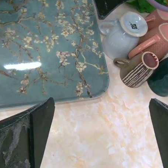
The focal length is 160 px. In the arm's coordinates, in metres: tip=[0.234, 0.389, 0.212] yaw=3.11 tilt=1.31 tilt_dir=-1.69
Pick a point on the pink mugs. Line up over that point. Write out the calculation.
Pink mugs: at (156, 39)
Going straight down, the gripper lands at: (71, 129)
Offset right in the image ≈ 0.154 m
Offset up in the image ≈ 0.186 m
Image right, in the arm's axes = (cos(yaw), sin(yaw)) = (cos(3.11), sin(3.11)) = (-1.000, 0.032)
Image up, in the arm's axes = (-sin(yaw), cos(yaw)) = (-0.032, -1.000)
Move = offset right × image right + offset up × image up = 0.154 × (-1.000, 0.032) + 0.186 × (-0.032, -1.000) = (-0.160, -0.181) m
Target = tip + move = (0.234, 0.389) + (-0.160, -0.181) = (0.074, 0.208) m
Distance to move = √((-0.160)² + (-0.181)²) = 0.242 m
Lined up already (within 0.02 m)? 0.242 ≥ 0.02, so no
